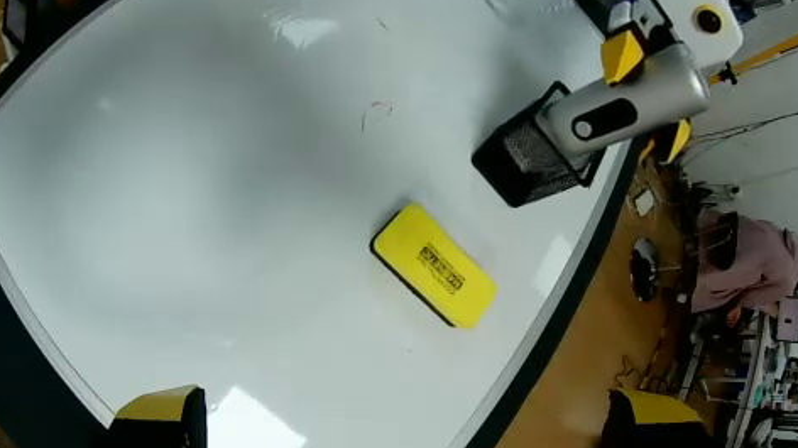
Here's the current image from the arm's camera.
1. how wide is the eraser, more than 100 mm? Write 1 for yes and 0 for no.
0
